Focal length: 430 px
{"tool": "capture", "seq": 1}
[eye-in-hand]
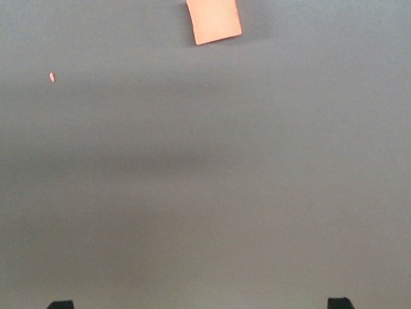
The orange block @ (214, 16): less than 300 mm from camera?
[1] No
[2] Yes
1
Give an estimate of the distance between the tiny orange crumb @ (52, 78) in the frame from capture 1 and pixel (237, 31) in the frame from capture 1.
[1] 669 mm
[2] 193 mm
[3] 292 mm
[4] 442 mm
3
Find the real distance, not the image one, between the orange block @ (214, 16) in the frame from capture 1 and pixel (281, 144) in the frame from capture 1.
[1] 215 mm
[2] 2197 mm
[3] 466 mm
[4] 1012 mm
1
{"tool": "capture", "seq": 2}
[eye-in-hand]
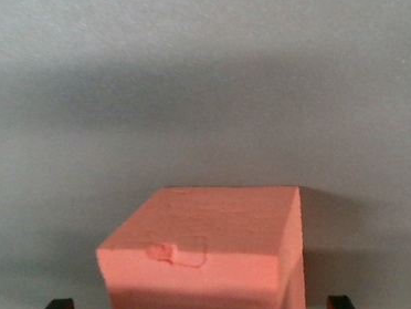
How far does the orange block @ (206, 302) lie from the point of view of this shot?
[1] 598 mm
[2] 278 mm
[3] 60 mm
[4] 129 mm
4
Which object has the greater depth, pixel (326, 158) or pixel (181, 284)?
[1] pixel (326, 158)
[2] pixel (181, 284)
1
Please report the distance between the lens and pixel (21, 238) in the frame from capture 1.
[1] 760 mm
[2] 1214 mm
1
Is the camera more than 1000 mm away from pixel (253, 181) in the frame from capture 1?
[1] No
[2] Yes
1
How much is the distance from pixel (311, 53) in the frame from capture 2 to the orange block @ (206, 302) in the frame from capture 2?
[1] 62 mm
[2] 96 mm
2
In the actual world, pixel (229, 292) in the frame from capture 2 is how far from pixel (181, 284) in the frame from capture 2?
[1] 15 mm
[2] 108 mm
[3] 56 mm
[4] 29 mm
1
